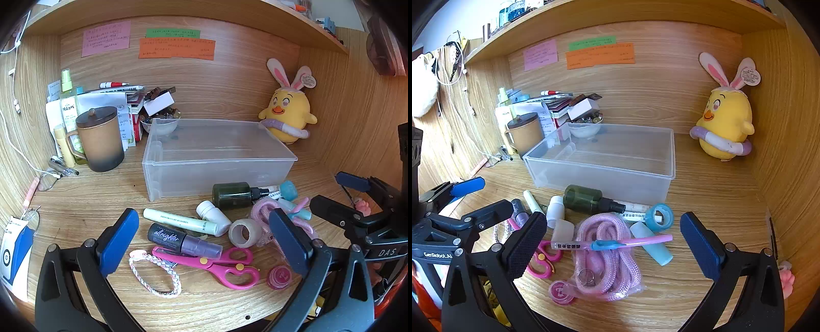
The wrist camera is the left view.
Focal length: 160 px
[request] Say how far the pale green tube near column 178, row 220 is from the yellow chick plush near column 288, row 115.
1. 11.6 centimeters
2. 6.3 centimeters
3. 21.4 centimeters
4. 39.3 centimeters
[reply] 4
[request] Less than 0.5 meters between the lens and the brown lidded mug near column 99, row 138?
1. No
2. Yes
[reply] 2
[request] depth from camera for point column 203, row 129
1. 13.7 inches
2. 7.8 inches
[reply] 1
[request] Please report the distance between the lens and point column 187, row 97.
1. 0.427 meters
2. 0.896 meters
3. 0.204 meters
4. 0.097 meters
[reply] 1
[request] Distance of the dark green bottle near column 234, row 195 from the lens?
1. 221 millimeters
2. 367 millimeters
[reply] 1
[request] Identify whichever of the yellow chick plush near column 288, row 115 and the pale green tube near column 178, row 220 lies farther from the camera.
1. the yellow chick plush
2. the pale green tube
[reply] 1
